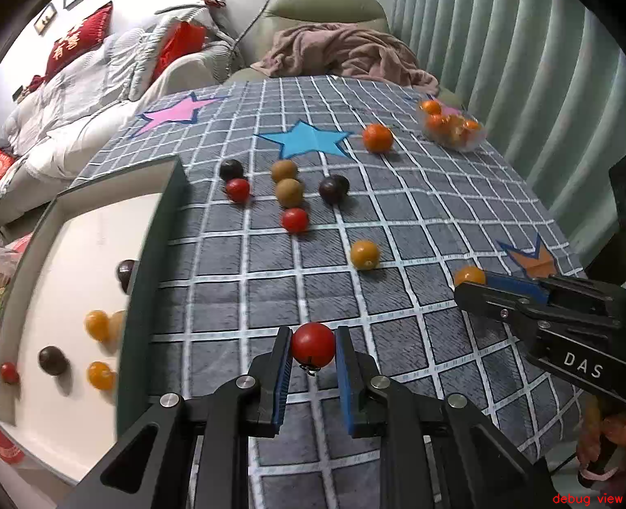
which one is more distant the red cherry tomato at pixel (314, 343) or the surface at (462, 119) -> That would be the surface at (462, 119).
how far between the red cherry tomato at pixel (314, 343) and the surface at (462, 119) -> Around 38.6 cm.
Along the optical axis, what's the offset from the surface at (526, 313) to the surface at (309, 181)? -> The surface at (309, 181) sits 15.9 cm further back.
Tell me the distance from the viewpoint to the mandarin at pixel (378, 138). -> The mandarin at pixel (378, 138) sits about 27.4 cm away.
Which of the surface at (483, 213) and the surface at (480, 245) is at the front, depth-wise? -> The surface at (480, 245).
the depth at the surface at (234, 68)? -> 97.1 cm, roughly.
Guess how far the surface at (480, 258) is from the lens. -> Estimated at 19.6 cm.
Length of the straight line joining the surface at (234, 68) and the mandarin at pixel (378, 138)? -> Just about 116.3 cm.
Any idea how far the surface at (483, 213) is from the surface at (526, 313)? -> About 19.1 cm, straight-line.
